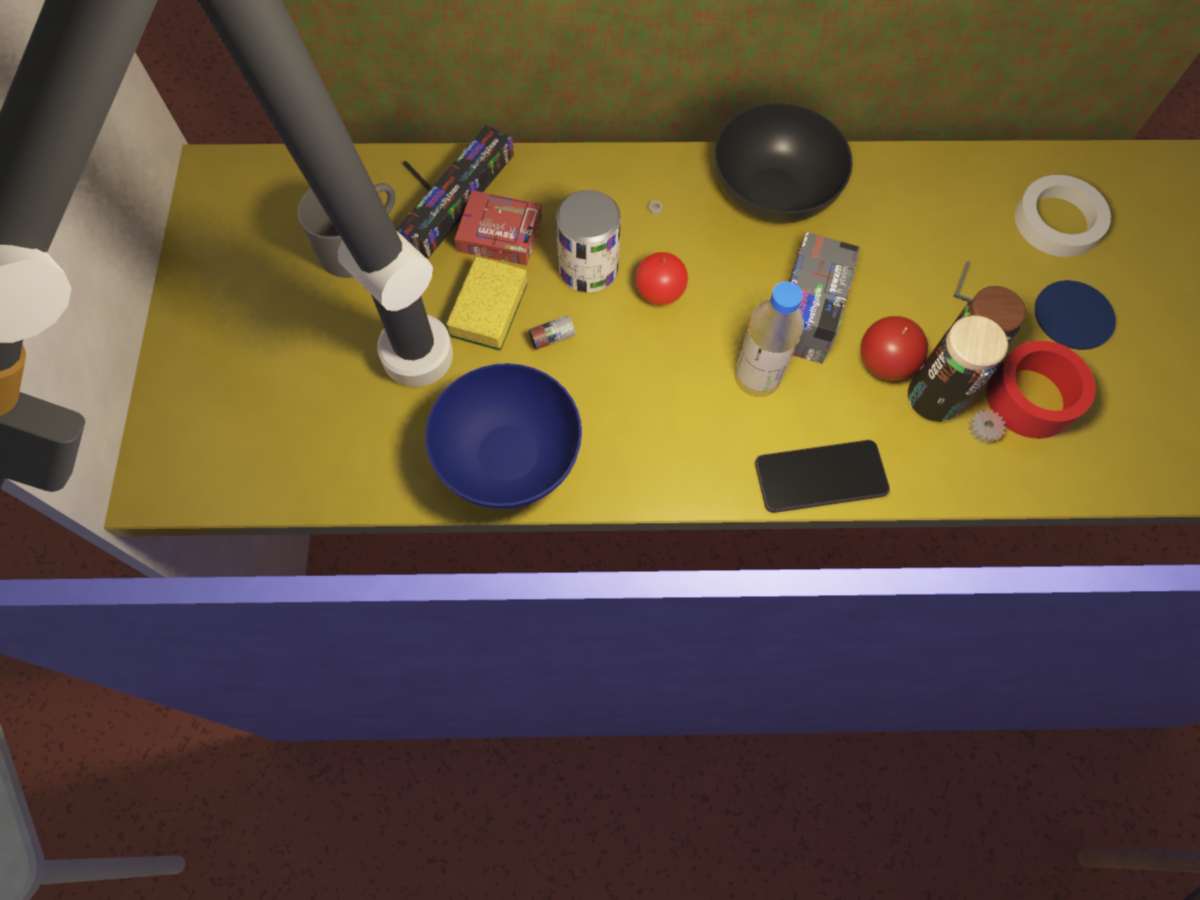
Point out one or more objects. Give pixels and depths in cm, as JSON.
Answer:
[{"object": "hex key", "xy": [961, 282], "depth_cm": 113.4}]

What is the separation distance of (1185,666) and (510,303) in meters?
0.872

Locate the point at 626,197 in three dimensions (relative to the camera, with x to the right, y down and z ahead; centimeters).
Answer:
(3.4, -32.7, 118.6)

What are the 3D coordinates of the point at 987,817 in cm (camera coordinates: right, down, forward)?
(66.4, 63.0, 157.0)

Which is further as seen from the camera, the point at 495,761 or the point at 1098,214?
the point at 495,761

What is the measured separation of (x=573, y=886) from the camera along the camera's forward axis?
4.989 feet

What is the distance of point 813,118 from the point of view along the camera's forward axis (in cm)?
116.6

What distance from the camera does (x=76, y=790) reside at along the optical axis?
157.1 centimetres

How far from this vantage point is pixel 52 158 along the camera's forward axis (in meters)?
0.537

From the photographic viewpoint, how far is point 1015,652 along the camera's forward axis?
93.3 centimetres

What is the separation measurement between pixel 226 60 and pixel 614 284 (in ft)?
5.282

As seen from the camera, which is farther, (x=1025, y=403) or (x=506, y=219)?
(x=506, y=219)

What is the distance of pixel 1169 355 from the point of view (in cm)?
110.3

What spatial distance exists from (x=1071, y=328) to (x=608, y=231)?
0.577 m

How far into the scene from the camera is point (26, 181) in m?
0.537

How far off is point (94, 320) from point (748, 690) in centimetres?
86.8

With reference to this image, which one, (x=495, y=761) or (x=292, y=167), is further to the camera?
(x=495, y=761)

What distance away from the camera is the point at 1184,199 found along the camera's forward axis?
1195 mm
